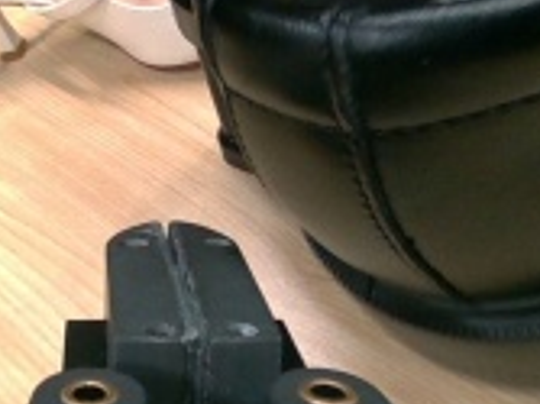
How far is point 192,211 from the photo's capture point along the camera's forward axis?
1.035 ft

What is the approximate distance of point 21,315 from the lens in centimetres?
29.7

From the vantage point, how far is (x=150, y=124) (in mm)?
359

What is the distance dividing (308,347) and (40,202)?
6.27 inches

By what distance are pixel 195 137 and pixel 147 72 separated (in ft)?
0.214

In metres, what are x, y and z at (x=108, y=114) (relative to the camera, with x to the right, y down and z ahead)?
(-0.086, -0.047, 0.371)

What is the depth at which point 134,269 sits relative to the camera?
98 millimetres

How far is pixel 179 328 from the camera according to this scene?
0.082 meters

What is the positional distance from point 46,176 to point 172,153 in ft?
0.224

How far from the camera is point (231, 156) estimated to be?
1.066 ft

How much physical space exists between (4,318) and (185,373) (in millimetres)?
244

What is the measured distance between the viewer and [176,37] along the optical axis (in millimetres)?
359

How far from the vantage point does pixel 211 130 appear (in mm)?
347

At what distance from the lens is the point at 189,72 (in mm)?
378

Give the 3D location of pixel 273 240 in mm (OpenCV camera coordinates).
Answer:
(0, 16, 297)

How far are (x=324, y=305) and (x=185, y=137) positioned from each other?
0.392 ft

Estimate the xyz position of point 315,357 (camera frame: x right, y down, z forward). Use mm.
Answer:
(15, 56, 259)
